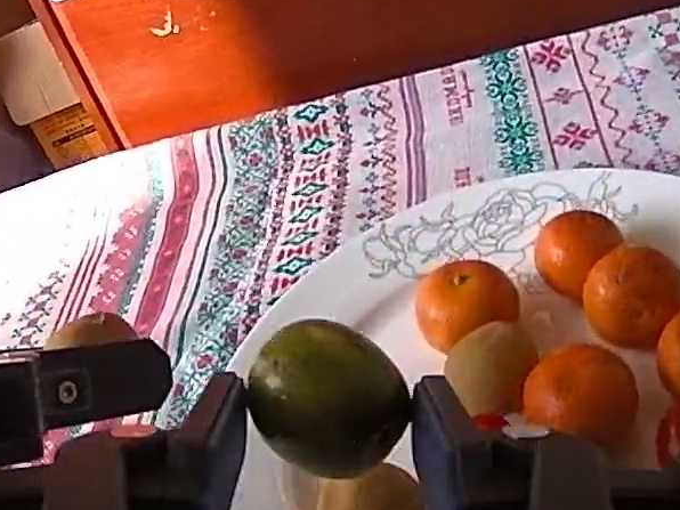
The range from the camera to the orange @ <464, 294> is 26 centimetres.
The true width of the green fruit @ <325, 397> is 3 centimetres.
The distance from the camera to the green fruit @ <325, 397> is 14 centimetres.
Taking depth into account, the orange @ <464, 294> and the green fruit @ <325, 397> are 13 centimetres apart.
